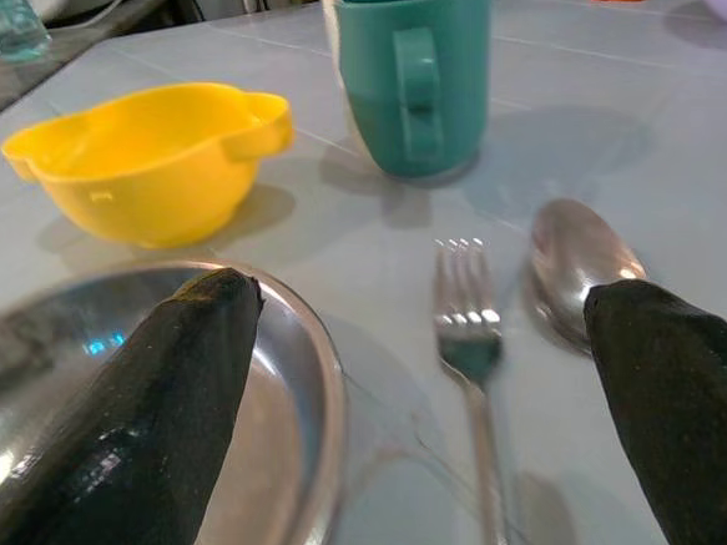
Comparing how far the spot at pixel (488, 437) and the spot at pixel (437, 26) are from the camera, the nearer is the spot at pixel (488, 437).
Comparing how far the spot at pixel (231, 255) and the spot at pixel (686, 20) are from the camera, the nearer is the spot at pixel (231, 255).
Comparing how far the spot at pixel (590, 43) and the spot at pixel (217, 419) are from the camera, the nearer is the spot at pixel (217, 419).
The estimated depth of the spot at pixel (35, 233) from the camera is 0.295 m.
The real-world distance between the spot at pixel (686, 20) and the spot at pixel (437, 26) is approximately 0.319 m.
Measured point to point, the spot at pixel (488, 437) and the spot at pixel (231, 255) are 0.149 m apart.
In the real scene, the spot at pixel (217, 419) and the spot at pixel (590, 43) are separated by 0.422 m, point to point.
